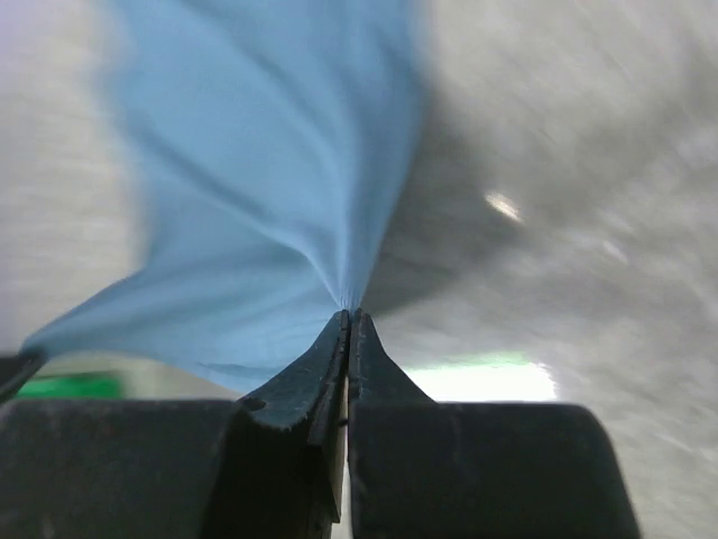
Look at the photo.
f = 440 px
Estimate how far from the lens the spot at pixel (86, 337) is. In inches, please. Looks like 15.0 in.
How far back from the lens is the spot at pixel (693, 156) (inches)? Around 8.1 in.
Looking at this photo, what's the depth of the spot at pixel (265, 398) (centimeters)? Estimated at 7.8 cm.
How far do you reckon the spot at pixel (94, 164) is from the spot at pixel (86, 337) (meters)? Best guess: 0.215 m.
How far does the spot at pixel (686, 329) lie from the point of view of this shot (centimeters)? Depth: 21.4 cm.
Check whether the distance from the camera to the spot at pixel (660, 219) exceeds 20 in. No
